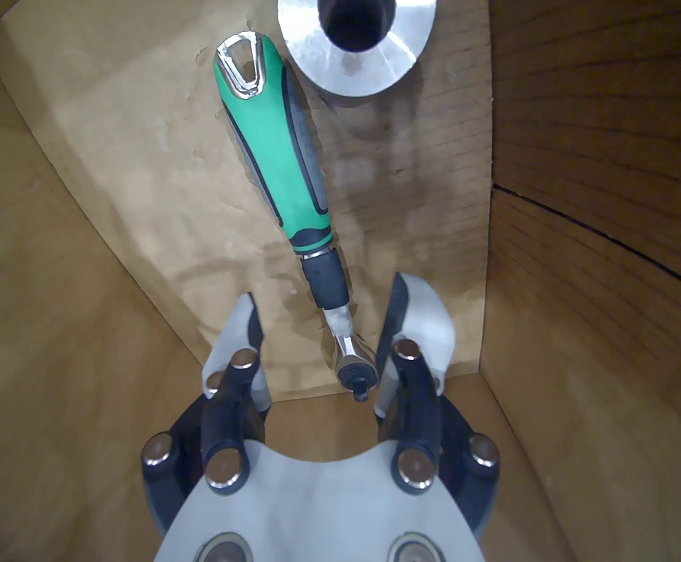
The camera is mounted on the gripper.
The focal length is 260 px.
Measured from the camera, the point at (254, 236) is 15 centimeters away.
Of the point at (368, 436) and the point at (393, 250), the one with the larger depth is the point at (368, 436).
The point at (97, 164) lies at roughly 13 centimeters from the camera.
The point at (570, 430) sits 11 centimeters from the camera.
